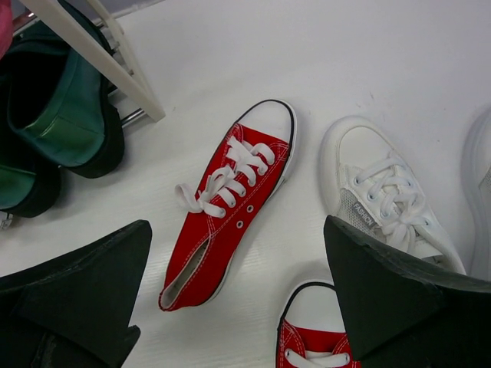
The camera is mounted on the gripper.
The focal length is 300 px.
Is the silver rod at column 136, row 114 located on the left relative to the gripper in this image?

Yep

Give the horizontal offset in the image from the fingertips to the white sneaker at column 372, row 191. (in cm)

Right: 11.8 cm

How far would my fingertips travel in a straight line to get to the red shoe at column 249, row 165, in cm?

16.3 cm

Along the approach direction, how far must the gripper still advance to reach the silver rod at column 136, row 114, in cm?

24.6 cm

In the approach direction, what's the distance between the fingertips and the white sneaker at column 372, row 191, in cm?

8.8 cm

